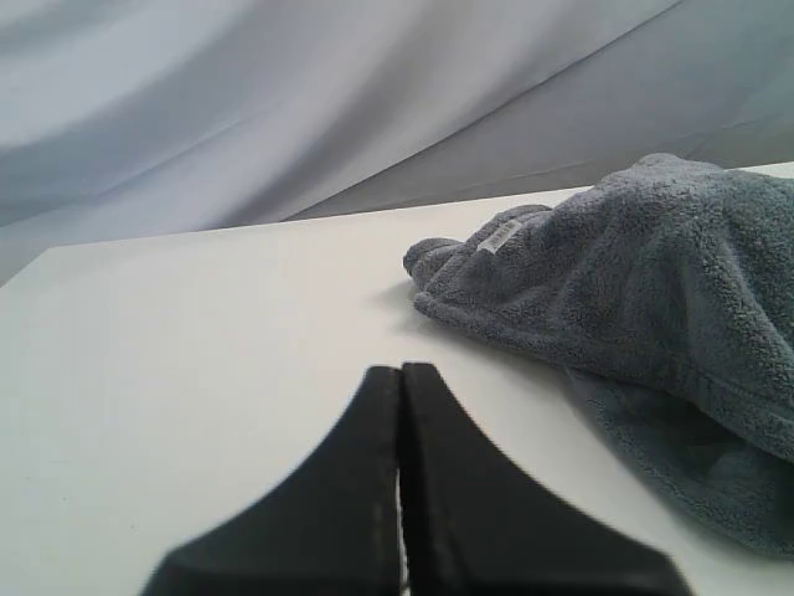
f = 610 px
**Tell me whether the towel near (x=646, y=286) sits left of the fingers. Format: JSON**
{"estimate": false}

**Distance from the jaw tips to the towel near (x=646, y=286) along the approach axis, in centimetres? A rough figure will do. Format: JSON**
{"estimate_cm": 21}

